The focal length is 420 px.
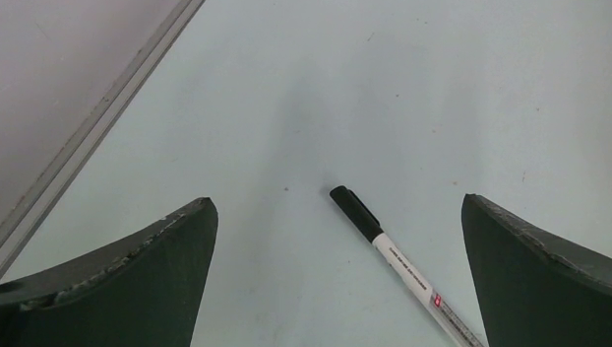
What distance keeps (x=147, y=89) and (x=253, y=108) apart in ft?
0.302

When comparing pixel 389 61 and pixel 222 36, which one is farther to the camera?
pixel 222 36

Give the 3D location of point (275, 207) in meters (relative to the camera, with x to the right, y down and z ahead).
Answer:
(-0.020, 0.022, 0.283)

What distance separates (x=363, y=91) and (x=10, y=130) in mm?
266

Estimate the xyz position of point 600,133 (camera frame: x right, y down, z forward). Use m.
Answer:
(0.222, -0.030, 0.297)

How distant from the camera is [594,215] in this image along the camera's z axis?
0.261m

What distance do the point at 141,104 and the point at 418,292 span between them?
0.252 meters

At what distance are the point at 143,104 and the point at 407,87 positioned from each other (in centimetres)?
21.1

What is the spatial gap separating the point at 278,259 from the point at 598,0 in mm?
400

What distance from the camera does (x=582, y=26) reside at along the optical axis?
36.5cm

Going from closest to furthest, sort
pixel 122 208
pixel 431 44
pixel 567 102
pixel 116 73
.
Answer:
pixel 122 208
pixel 567 102
pixel 431 44
pixel 116 73

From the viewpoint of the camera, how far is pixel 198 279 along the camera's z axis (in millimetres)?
135

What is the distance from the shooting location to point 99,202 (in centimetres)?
29.5

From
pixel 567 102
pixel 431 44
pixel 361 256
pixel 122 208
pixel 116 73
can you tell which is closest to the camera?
pixel 361 256

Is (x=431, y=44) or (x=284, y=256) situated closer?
(x=284, y=256)

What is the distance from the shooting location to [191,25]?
0.400 meters

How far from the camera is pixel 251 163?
0.999 feet

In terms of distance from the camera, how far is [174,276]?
11.7 centimetres

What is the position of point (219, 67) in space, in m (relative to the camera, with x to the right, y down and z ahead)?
(-0.072, -0.090, 0.363)

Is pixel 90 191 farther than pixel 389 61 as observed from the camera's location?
No

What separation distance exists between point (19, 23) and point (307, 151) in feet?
0.735

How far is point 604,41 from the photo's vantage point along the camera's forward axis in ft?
1.156

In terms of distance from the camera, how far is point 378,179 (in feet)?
0.947
